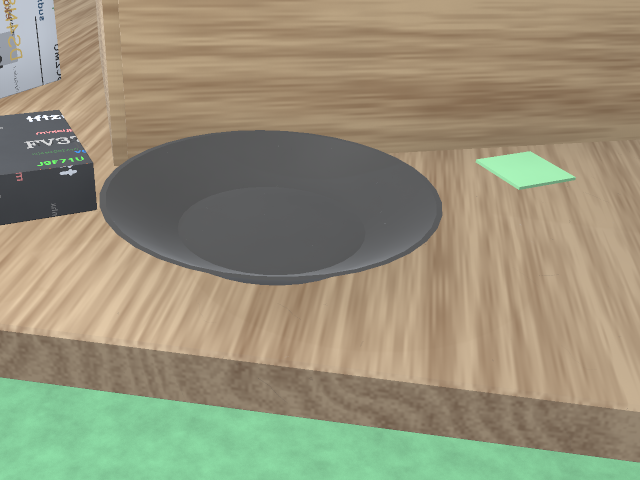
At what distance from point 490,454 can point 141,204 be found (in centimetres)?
135.3

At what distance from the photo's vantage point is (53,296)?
364 mm

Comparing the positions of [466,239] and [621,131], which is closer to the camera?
[466,239]

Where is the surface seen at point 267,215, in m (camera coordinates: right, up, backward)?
(-0.029, 0.014, -0.438)

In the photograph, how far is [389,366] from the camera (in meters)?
0.333

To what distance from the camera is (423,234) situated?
38.7 cm

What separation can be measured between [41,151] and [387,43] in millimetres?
219

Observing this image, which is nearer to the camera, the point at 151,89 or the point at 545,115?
the point at 151,89

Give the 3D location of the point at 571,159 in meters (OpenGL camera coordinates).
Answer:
(0.173, 0.055, -0.547)

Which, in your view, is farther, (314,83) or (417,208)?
(314,83)

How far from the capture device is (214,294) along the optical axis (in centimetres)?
37.3

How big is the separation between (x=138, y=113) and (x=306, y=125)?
106 mm

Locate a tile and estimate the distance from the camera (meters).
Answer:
[525, 170], 0.520 meters

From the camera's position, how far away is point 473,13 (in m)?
0.506

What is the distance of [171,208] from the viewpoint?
433 mm

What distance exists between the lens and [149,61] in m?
0.465

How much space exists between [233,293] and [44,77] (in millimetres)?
334

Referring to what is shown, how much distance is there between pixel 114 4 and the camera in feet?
1.471
